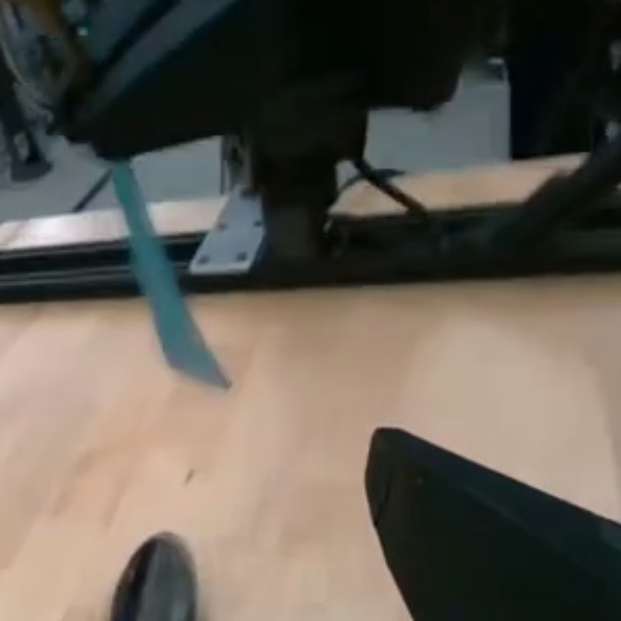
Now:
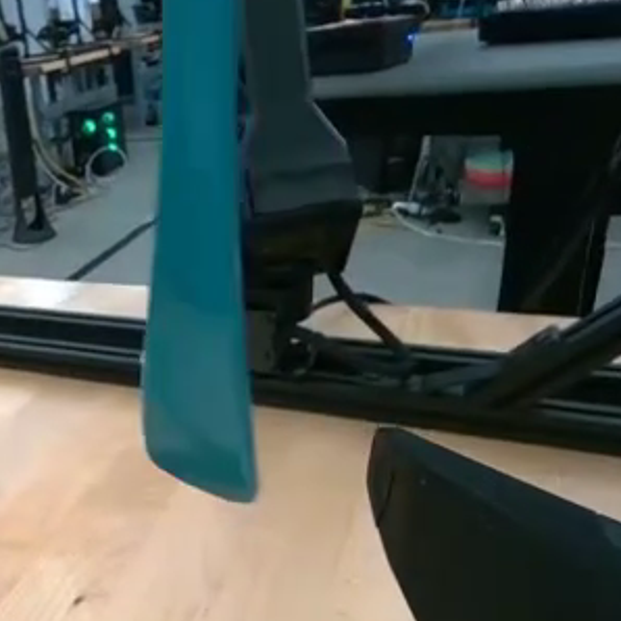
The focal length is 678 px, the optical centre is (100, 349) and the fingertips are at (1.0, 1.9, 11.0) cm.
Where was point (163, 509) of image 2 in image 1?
[241, 395]
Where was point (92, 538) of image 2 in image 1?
[186, 428]
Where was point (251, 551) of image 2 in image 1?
[326, 410]
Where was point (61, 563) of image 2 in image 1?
[165, 451]
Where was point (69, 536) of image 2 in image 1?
[166, 430]
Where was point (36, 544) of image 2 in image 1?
[140, 441]
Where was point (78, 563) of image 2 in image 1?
[179, 449]
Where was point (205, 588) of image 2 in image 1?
[294, 446]
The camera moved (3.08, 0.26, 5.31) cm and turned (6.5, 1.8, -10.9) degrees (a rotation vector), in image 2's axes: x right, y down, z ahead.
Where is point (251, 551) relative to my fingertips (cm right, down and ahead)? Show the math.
Match in image 1: (326, 410)
Lens distortion: small
Corrected for the turn = (326, 410) rotated by (-6.5, -1.8, 10.9) degrees = (284, 528)
Parallax in x = 284 - 251 = 33 px
Pixels from centre = 284 - 100 = 184 px
Depth = (focal length · move right - pixels from centre · move ahead) / parallax = (678 · 3.08 - 184 · 5.31) / 33 = (2088.24 - 977.04) / 33 = 1111.2 / 33 = 33.7 cm
Right of the camera = (x - centre x) · depth / focal length = (251 - 100) · 33.7 / 678 = 7.5 cm
Down from the camera = (y - centre y) · depth / focal length = (551 - 349) · 33.7 / 678 = 10.0 cm
Offset = (right, down, depth) - fingertips = (7.5, 10.0, 33.7) - (1.0, 1.9, 11.0) = (6.5, 8.1, 22.7) cm
If I closed now, would that point be between the fingertips? no
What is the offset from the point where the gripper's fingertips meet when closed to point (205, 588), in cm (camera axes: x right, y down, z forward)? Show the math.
Match in image 1: (294, 446)
Lens distortion: small
Corrected for the turn = (294, 446) rotated by (-6.5, -1.8, 10.9) degrees = (246, 559)
Parallax in x = 246 - 205 = 41 px
Pixels from centre = 246 - 100 = 146 px
Depth = (focal length · move right - pixels from centre · move ahead) / parallax = (678 · 3.08 - 146 · 5.31) / 41 = (2088.24 - 775.26) / 41 = 1312.98 / 41 = 32.0 cm
Right of the camera = (x - centre x) · depth / focal length = (205 - 100) · 32.0 / 678 = 5.0 cm
Down from the camera = (y - centre y) · depth / focal length = (588 - 349) · 32.0 / 678 = 11.3 cm
Offset = (right, down, depth) - fingertips = (5.0, 11.3, 32.0) - (1.0, 1.9, 11.0) = (4.0, 9.4, 21.0) cm
If I closed now, would that point be between the fingertips? no
